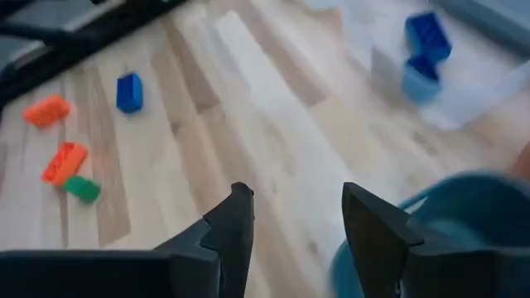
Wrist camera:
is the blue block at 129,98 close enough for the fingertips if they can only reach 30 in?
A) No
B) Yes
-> B
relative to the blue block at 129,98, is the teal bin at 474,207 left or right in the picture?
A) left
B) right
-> B
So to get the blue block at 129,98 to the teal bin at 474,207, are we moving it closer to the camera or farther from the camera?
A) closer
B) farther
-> A
